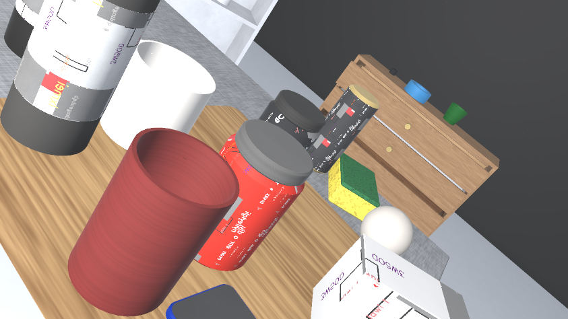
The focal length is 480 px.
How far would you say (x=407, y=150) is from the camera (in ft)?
6.731

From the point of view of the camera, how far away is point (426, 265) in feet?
2.230

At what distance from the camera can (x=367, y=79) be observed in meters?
2.033

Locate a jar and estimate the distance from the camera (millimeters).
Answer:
(262, 192), 375 millimeters

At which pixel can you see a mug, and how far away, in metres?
(156,94), 0.457 metres

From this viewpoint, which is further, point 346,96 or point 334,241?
point 346,96

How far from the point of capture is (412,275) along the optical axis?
0.439 metres

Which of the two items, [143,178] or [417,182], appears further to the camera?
[417,182]

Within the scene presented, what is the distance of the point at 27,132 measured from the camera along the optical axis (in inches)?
15.90

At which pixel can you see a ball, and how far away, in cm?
(389, 228), 57.4 cm

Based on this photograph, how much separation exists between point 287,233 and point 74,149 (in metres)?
0.238

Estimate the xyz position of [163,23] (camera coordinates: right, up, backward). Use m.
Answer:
(-0.207, 0.234, -0.823)

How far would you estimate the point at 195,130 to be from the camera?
23.54 inches

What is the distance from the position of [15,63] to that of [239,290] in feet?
1.073

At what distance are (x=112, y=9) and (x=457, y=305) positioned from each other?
0.393m

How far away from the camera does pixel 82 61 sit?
37.5 centimetres

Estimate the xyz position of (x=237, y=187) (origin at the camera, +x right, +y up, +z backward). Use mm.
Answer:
(-32, -19, -331)

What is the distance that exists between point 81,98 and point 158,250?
0.544 feet

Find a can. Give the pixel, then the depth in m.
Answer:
(342, 126), 0.669 m

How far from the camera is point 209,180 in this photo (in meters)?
0.356

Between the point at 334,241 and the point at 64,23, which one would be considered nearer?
the point at 64,23
